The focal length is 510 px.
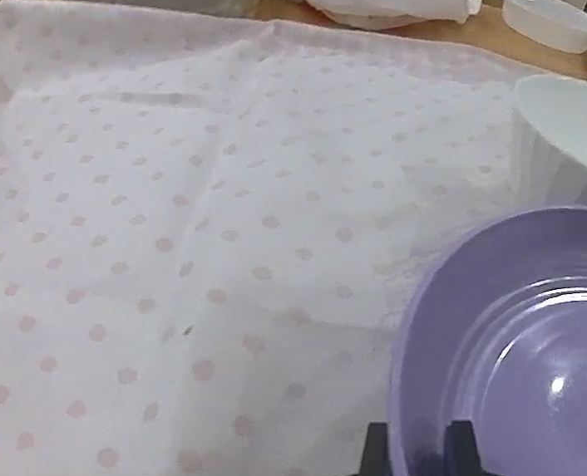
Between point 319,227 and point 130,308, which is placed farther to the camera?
point 319,227

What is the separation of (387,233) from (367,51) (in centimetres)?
21.1

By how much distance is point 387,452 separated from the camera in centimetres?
9.9

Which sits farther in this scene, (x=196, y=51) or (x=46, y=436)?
(x=196, y=51)

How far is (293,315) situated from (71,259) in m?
0.098

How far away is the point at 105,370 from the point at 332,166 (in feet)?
0.491

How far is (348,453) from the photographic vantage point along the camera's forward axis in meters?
0.148

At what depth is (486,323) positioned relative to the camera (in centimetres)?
15.1

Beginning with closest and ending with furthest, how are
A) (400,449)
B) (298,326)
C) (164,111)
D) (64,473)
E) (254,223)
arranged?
(400,449) → (64,473) → (298,326) → (254,223) → (164,111)

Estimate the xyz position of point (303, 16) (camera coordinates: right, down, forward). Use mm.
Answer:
(0, -197, 426)

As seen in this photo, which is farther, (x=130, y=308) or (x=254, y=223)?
(x=254, y=223)

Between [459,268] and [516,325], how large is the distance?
0.032 meters

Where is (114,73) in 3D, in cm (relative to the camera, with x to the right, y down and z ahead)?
(-12.7, -11.3, 32.4)

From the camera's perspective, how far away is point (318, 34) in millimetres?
380

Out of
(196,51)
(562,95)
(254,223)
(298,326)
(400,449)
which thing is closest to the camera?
(400,449)

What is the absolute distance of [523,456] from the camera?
127mm

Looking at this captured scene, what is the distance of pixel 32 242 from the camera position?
0.206 meters

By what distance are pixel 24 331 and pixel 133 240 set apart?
6.0 centimetres

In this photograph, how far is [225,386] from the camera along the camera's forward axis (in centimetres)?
16.2

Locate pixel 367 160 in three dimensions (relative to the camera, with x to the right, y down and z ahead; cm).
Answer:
(3.8, -4.1, 26.5)

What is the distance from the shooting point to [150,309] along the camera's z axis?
0.606 feet

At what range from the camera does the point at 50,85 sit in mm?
314
